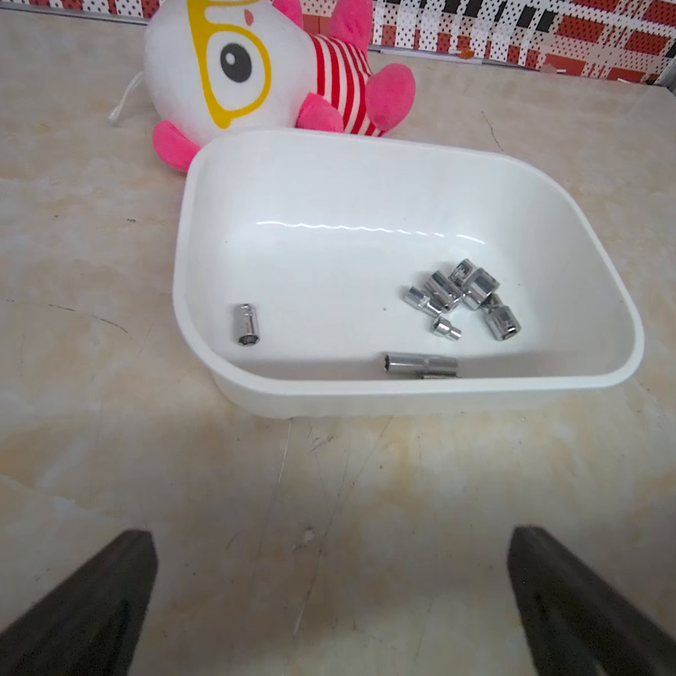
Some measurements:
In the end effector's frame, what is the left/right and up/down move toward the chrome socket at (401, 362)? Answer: Right 4.5cm and down 3.5cm
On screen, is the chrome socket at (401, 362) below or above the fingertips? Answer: Above
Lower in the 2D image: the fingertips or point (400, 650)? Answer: Point (400, 650)
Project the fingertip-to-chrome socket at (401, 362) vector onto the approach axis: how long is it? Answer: ~14.1cm
